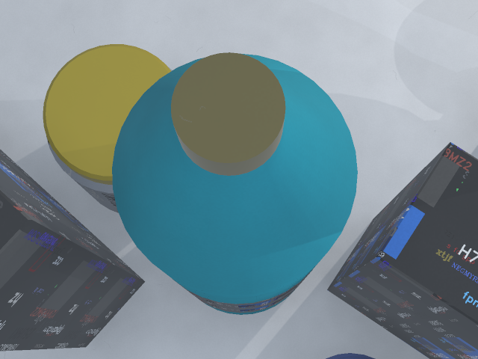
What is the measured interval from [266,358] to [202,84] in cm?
32.1

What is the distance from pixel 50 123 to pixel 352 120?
0.677 feet

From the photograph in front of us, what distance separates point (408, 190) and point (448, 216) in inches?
2.47

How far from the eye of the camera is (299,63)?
53.6 centimetres

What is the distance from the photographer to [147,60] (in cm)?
42.5

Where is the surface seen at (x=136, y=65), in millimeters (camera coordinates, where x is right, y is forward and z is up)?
(-55, 425, 61)

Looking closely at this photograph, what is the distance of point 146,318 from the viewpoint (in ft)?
1.653

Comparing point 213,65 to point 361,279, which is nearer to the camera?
point 213,65

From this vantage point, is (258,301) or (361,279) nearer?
(258,301)

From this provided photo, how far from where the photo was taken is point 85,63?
0.425m

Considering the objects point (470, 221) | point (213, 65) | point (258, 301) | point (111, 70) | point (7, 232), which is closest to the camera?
point (213, 65)

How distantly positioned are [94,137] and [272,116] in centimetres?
22.7

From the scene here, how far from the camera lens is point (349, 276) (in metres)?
0.392

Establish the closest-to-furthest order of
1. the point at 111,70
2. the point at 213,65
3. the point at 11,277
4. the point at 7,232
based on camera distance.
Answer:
the point at 213,65 < the point at 7,232 < the point at 11,277 < the point at 111,70

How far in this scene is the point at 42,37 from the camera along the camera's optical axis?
542 mm

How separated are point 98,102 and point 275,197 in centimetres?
20.5

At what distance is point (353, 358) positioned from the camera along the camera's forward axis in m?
0.452

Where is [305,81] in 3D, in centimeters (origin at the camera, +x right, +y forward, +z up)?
(2.3, 28.0, 3.4)

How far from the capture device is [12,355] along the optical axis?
501mm

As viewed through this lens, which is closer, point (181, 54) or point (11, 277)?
point (11, 277)

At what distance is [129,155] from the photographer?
26.9 centimetres

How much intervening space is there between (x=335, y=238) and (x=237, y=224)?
4.9 cm

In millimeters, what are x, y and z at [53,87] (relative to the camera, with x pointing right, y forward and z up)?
(-99, 423, 49)
